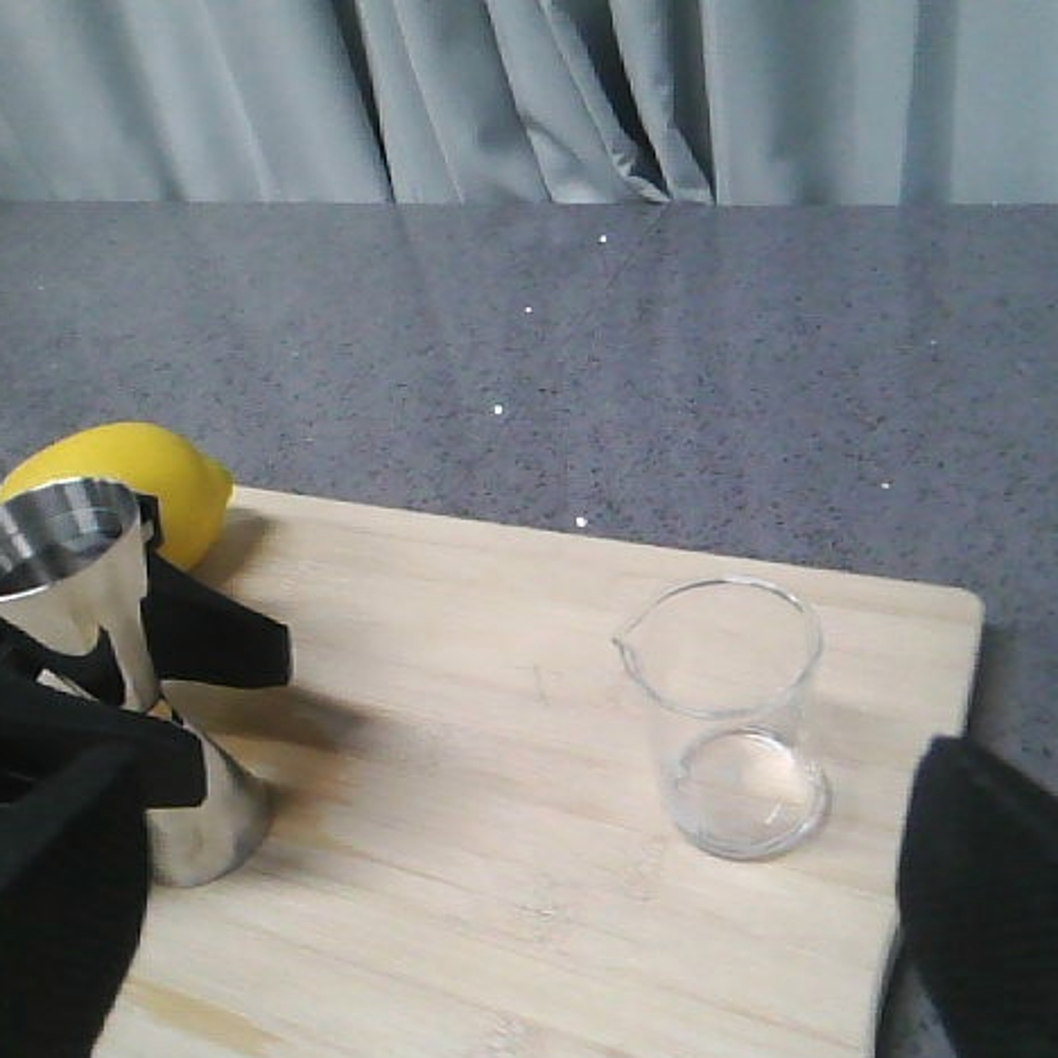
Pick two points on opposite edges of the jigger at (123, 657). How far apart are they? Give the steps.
Actual size ≈ 12.2 cm
Opposite edges: (9, 500), (258, 842)
Size in pixels = sqrt((258 - 9)^2 + (842 - 500)^2) = 423 px
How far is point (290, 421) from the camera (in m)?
0.559
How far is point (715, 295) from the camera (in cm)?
58.4
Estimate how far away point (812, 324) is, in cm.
54.1
